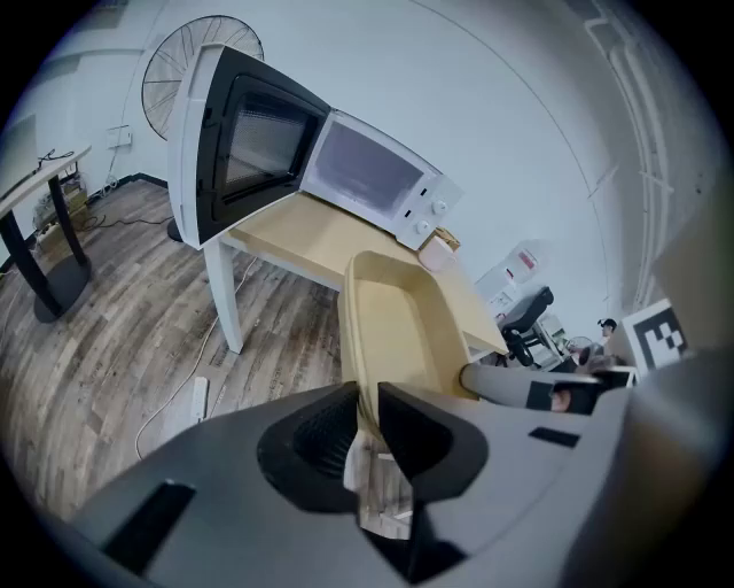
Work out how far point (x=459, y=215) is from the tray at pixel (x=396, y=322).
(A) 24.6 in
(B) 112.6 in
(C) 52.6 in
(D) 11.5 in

C

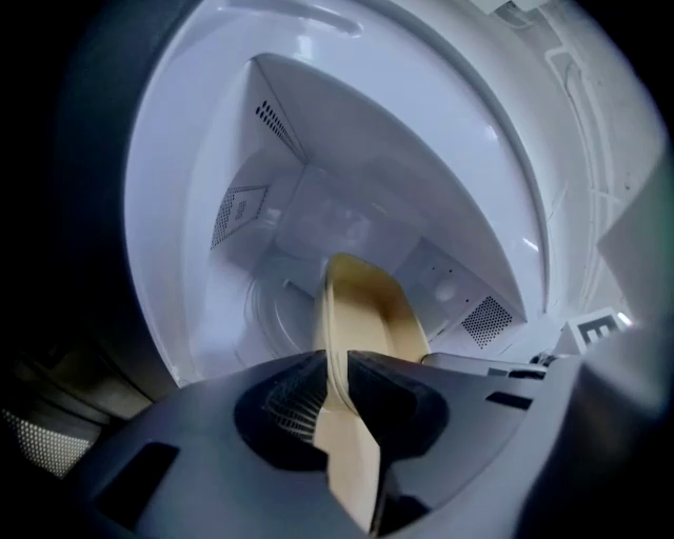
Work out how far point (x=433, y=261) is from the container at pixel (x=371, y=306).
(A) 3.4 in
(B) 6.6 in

B

